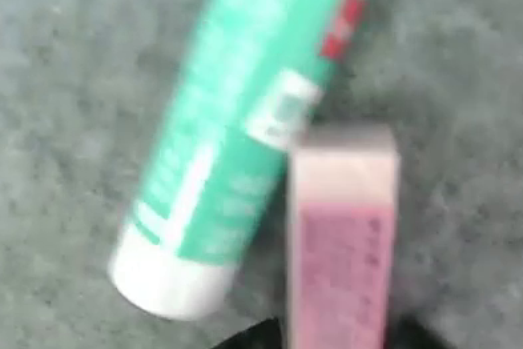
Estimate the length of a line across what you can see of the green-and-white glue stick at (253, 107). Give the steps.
Real size ≈ 2.1 cm
Edge pixels: (180, 70), (301, 131)
Size in pixels = sqrt((301 - 180)^2 + (131 - 70)^2) = 136 px
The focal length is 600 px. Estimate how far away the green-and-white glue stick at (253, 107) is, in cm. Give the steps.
Depth = focal length * real size / size in pixels = 600 * 2.1 / 136 = 9.3 cm
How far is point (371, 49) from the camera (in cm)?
9.3
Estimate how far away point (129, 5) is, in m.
0.094
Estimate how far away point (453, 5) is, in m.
0.088
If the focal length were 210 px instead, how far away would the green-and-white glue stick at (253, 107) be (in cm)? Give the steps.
Depth = focal length * real size / size in pixels = 210 * 2.1 / 136 = 3.2 cm
